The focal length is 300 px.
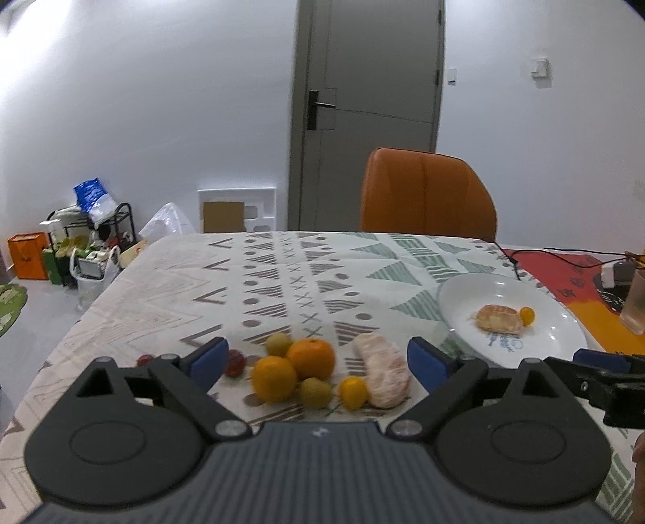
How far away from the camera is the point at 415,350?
0.13 m

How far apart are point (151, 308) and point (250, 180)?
1.45m

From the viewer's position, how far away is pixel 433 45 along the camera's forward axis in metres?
1.36

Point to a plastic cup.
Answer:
[636,302]

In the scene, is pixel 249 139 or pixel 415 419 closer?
pixel 415 419

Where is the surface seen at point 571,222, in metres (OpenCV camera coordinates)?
(0.876, -0.165, 0.765)

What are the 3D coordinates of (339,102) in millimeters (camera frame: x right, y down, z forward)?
(107, -936, 1493)

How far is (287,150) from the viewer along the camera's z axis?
1.59 metres

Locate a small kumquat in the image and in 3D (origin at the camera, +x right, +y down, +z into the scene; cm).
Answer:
(527,315), at (26.6, 5.9, 31.6)

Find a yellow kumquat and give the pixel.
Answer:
(352, 393)

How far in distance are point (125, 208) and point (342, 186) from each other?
134.1 centimetres

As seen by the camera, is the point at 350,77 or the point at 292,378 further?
the point at 350,77

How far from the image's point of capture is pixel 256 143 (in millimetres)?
1548

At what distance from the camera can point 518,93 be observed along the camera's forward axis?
0.90m

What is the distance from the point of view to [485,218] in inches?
32.37

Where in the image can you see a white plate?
(556,342)

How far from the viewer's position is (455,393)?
7.2cm

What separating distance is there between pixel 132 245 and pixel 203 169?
2.137 ft

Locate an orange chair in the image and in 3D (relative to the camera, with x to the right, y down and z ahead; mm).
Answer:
(427, 193), at (324, -229, 846)

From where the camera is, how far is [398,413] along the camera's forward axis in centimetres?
22.3

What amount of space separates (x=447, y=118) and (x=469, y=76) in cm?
32.3

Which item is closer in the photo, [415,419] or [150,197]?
[415,419]
